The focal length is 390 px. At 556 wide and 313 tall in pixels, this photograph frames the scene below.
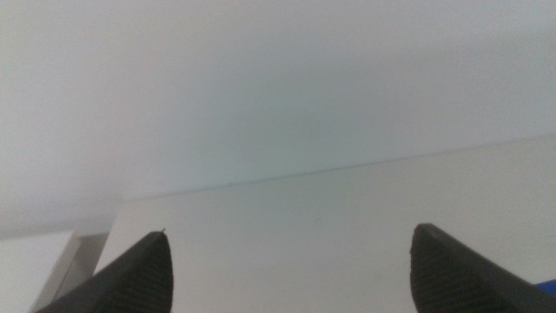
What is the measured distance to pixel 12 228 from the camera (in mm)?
661

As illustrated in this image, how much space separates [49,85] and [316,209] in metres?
0.417

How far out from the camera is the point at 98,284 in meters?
0.085

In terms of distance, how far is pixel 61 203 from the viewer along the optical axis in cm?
64.7

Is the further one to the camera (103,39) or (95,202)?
(95,202)

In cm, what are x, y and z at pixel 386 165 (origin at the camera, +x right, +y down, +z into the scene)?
(17.3, 1.2, 65.6)

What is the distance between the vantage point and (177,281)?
0.483 m

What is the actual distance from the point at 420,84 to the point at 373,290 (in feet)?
1.079

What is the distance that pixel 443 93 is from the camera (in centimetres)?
61.5

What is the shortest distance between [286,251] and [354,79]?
0.900 feet

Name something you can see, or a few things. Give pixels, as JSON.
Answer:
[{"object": "mat", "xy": [545, 284]}]

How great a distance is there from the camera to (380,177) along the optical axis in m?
0.629

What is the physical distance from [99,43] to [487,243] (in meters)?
0.564

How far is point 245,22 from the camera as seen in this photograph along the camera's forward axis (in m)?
0.541

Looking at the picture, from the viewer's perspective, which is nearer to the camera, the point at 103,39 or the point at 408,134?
the point at 103,39

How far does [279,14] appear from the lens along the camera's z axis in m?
0.540

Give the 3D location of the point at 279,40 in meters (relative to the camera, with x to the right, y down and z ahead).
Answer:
(-0.004, -0.167, 0.556)
